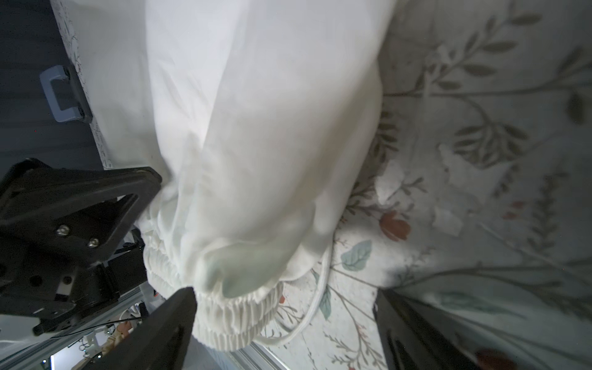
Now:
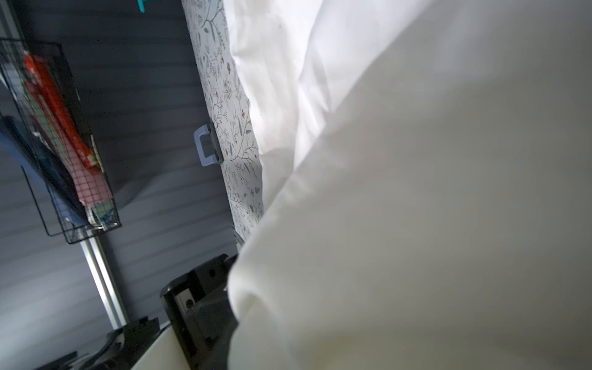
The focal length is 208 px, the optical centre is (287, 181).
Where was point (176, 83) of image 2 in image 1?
[10, 2]
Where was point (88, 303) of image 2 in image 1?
out of view
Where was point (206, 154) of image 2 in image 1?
[66, 108]
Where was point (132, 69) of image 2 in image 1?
out of view
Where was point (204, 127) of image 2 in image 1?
[62, 70]
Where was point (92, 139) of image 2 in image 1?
out of view
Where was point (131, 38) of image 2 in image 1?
out of view
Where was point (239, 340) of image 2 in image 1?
moved
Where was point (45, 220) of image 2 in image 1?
out of view
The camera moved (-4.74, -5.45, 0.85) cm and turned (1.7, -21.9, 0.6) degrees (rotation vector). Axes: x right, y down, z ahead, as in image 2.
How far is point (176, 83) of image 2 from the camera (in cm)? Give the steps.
Match in image 1: (10, 2)
Lens distortion: small, but non-square pixels can throw off triangulation
Depth ≈ 60.9 cm
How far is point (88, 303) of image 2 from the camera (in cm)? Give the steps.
Match in image 1: out of view, so can't triangulate
Depth ≈ 57.4 cm
